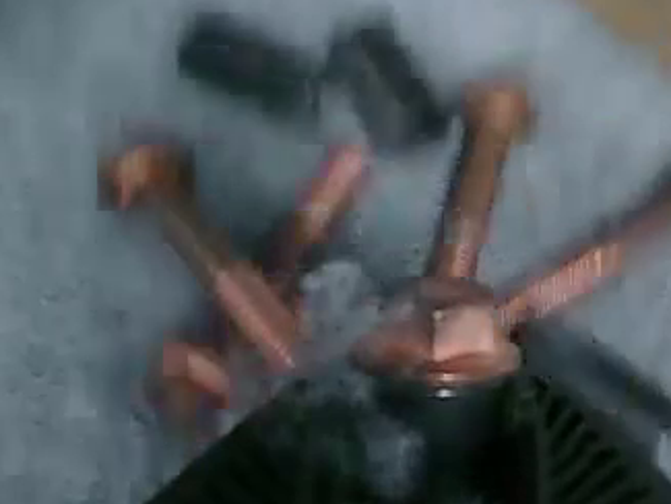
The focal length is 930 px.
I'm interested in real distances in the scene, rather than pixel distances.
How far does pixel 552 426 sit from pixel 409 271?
8.9 centimetres

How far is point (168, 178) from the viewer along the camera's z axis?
0.682 ft

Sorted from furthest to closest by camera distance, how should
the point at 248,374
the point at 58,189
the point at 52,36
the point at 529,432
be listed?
1. the point at 52,36
2. the point at 58,189
3. the point at 248,374
4. the point at 529,432

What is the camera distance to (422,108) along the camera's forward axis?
205mm

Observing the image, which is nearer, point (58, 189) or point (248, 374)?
point (248, 374)

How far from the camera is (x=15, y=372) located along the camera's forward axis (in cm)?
18.6

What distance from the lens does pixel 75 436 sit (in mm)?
179

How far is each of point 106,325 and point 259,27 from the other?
87 mm

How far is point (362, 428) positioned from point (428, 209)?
105 millimetres

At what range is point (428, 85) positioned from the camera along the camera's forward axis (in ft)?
0.69

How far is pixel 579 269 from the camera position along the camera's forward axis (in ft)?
0.63

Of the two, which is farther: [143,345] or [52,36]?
[52,36]

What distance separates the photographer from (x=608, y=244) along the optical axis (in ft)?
0.64

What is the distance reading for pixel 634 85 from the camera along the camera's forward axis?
233 mm

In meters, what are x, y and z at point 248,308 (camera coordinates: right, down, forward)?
(-0.016, 0.011, 0.182)

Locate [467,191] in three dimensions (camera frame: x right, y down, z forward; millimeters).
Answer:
(29, -13, 202)

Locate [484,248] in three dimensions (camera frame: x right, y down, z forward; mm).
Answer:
(32, -1, 203)

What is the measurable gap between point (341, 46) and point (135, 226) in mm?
62

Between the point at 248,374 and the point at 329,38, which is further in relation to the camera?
the point at 329,38

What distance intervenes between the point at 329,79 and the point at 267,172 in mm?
26

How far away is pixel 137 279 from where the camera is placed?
19.7cm

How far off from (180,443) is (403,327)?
0.266 feet

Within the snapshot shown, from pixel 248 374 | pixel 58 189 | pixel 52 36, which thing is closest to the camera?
pixel 248 374
